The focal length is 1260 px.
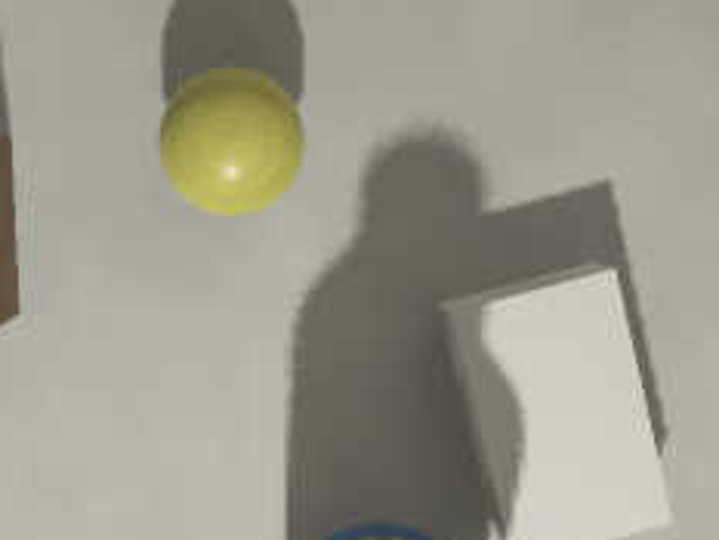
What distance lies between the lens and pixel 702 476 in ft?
1.26

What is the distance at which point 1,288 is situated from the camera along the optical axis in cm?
33.9

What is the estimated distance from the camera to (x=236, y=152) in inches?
12.86

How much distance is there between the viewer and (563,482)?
1.174 ft

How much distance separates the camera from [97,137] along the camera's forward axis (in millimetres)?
362

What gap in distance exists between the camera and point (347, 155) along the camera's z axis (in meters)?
0.37
